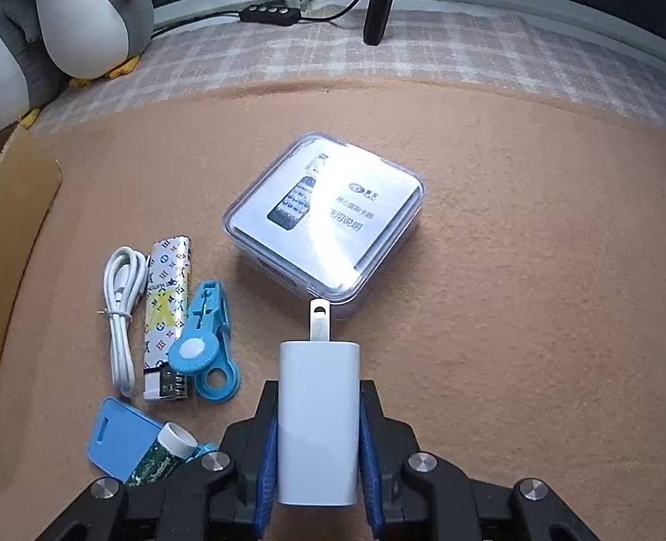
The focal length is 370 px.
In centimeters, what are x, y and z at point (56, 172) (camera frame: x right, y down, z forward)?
(-21.2, -8.1, 21.9)

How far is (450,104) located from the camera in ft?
0.691

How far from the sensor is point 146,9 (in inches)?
10.78

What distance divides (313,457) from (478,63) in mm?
284

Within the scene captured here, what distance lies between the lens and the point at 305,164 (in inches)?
6.50

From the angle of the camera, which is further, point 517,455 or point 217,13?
point 217,13

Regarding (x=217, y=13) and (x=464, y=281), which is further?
(x=217, y=13)

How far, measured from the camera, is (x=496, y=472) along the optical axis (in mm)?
119

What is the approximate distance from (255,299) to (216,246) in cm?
3.8

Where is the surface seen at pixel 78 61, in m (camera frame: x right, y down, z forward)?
(-0.259, -0.226, 0.267)

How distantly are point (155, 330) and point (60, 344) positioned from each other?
0.078 m

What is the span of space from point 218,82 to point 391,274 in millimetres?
214

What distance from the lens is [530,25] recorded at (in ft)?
0.885

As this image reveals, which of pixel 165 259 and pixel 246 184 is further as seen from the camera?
pixel 246 184

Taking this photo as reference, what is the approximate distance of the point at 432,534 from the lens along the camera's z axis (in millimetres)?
52

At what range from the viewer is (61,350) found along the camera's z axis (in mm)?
163

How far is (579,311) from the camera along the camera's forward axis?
0.471ft

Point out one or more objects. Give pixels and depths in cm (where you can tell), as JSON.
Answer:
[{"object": "clear square case", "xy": [324, 224]}, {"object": "white coiled cable", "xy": [120, 321]}, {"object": "patterned power bank", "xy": [164, 319], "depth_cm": 15.3}, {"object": "tan counter", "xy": [524, 300], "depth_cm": 15.0}, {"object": "white charger plug", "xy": [318, 422], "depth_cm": 9.3}, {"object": "blue tag", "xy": [114, 434], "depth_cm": 13.6}]
